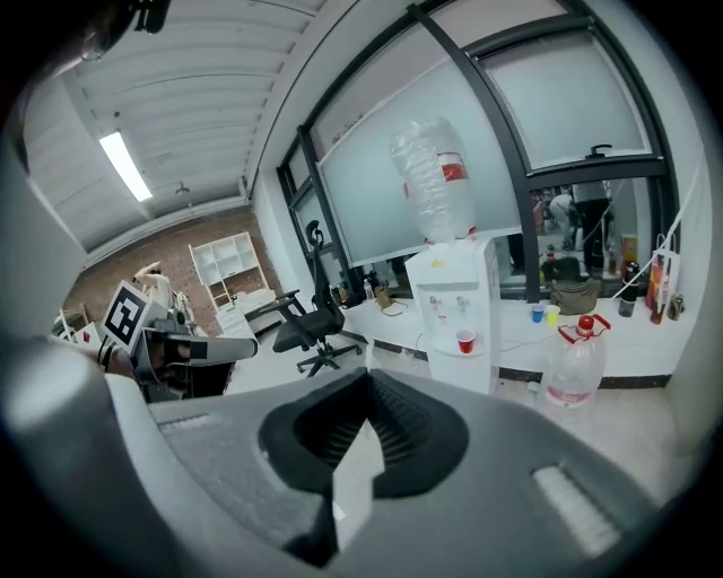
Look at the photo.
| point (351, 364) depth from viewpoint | 150.1 cm |
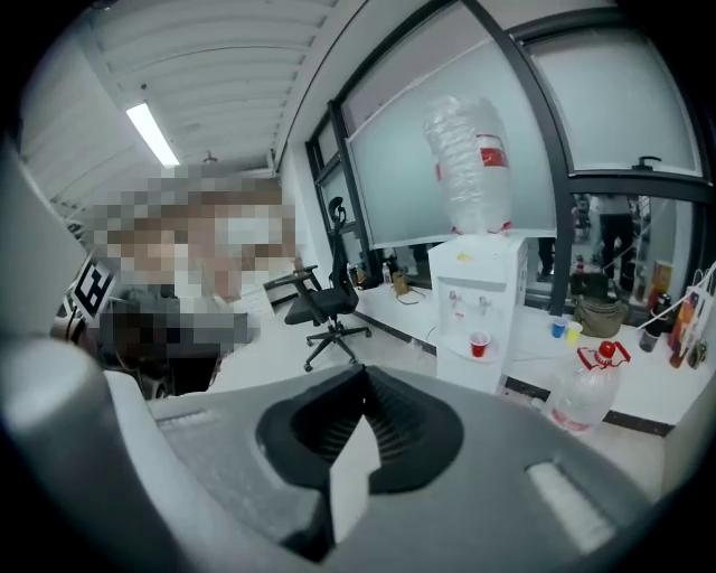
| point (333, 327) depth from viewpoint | 150.2 cm |
